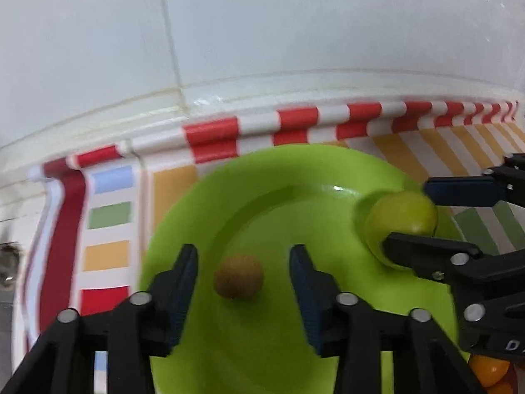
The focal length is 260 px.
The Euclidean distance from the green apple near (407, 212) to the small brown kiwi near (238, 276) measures 9.9 centimetres.
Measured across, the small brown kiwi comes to 2.7 centimetres.
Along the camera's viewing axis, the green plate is 10.9 centimetres out.
